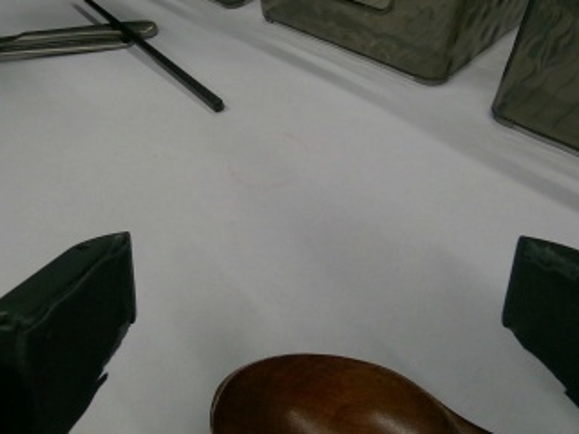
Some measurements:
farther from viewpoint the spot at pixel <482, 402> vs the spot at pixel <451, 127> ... spot at pixel <451, 127>
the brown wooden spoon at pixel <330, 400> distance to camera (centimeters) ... 10.9
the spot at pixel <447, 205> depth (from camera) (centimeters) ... 16.3
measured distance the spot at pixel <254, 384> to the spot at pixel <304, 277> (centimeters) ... 4.8
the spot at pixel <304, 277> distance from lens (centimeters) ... 14.8
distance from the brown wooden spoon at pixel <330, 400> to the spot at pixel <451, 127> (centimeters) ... 14.3
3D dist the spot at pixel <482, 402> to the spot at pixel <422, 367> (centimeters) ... 1.8
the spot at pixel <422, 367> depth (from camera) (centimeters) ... 12.4
